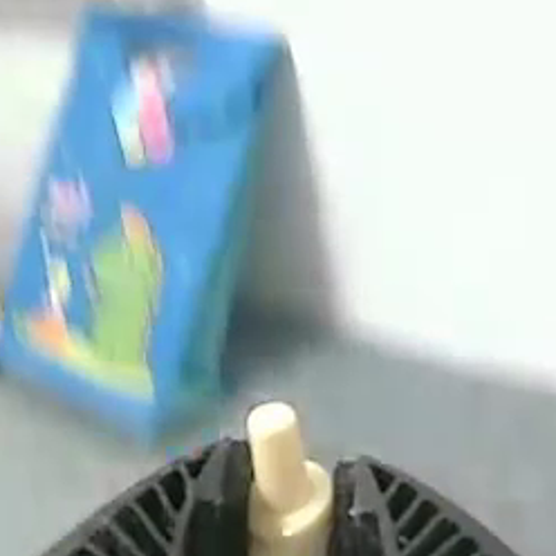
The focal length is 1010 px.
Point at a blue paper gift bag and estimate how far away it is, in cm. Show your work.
Position in the image: (133, 238)
Opposite edges: (99, 413), (178, 15)
Apparent size = sqrt((178 - 99)^2 + (413 - 15)^2) = 406 px
Real size ≈ 28.1 cm
Distance from the camera = focal length * real size / apparent size = 1010 * 28.1 / 406 = 69.9 cm
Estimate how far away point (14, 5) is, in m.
0.834
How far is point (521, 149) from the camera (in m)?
0.587
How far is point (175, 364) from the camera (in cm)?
65.3
